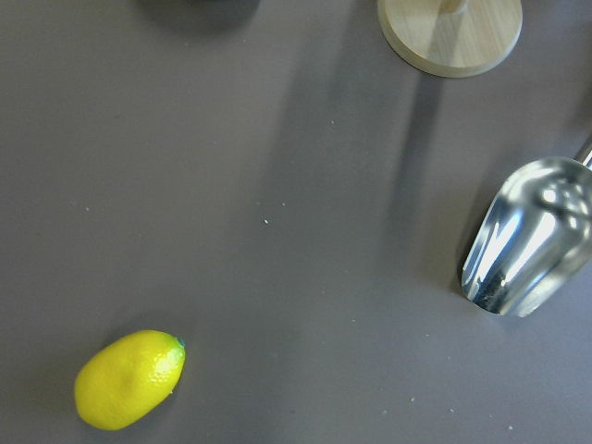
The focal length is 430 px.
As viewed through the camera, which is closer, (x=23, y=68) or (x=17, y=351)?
(x=17, y=351)

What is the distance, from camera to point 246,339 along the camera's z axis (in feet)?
1.255

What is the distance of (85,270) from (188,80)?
0.687ft

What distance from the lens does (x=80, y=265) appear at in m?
0.392

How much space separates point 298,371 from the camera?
37.8 centimetres

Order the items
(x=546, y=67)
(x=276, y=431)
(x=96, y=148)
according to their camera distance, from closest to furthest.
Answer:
(x=276, y=431), (x=96, y=148), (x=546, y=67)

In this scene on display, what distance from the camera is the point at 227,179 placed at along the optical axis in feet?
1.351

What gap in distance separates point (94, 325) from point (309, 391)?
0.200m

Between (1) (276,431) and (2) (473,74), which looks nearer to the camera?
(1) (276,431)

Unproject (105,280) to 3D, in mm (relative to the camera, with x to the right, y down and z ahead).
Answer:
(-174, 55, 390)

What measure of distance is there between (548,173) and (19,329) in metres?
0.495

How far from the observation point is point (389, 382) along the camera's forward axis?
0.377 meters

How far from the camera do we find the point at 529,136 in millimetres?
428

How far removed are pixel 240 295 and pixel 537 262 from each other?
0.875 feet

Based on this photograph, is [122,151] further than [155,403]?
Yes

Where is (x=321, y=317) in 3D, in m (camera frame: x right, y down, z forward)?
(0.022, 0.088, 0.388)

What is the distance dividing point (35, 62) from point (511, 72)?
0.486 m

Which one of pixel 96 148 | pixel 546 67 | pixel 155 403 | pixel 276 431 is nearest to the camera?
pixel 155 403

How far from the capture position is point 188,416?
0.368m

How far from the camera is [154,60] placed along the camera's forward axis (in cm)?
43.5

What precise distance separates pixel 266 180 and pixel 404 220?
5.40 inches

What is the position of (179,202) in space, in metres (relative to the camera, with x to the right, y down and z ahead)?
(-0.111, -0.018, 0.406)

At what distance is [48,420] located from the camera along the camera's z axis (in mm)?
365
